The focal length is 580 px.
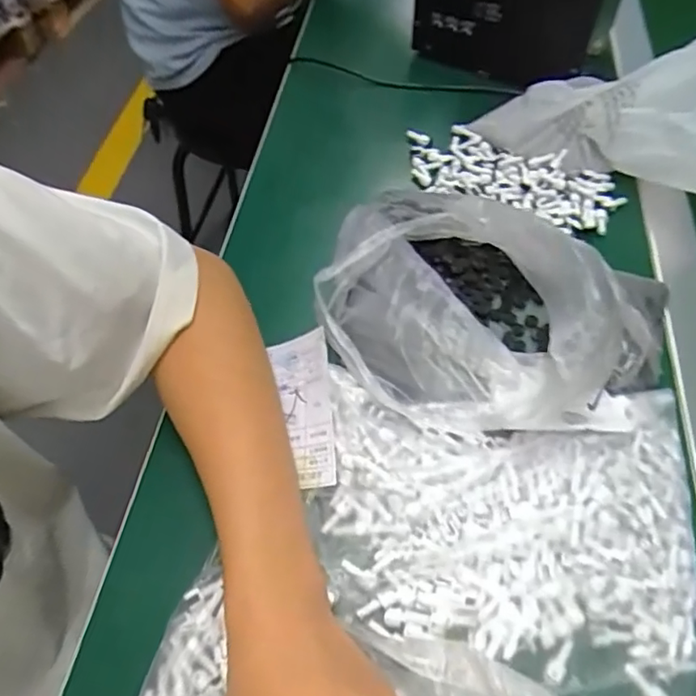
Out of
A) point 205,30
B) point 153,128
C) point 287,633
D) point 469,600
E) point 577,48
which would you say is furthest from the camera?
point 153,128

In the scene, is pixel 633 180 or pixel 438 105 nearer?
pixel 633 180

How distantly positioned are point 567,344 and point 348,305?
0.537 ft

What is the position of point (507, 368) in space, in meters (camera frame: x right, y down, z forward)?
(0.101, 0.013, 0.362)

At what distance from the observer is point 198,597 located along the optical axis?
32.0 cm

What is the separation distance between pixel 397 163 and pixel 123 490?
37.2 centimetres

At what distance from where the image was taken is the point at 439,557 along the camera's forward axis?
32.6cm

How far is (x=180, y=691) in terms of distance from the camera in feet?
0.979

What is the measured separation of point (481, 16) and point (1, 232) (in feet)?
1.542

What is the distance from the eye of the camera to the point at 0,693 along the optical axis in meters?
0.323

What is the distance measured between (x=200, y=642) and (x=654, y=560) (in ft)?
0.817

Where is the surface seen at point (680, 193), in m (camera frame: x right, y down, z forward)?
(0.277, -0.129, 0.476)

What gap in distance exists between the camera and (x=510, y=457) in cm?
33.3

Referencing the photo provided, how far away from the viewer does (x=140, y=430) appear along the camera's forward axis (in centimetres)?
46.5

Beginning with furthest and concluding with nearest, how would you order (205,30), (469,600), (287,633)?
(205,30) > (469,600) > (287,633)

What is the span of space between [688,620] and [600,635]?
4.9 centimetres

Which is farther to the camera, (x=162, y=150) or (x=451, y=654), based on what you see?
(x=162, y=150)

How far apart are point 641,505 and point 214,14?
0.793 metres

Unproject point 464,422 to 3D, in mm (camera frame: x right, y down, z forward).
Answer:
(68, 43, 332)

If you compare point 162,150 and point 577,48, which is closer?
point 577,48

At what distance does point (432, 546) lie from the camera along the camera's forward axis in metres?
0.327

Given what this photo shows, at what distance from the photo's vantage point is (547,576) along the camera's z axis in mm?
314

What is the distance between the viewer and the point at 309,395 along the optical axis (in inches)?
15.16
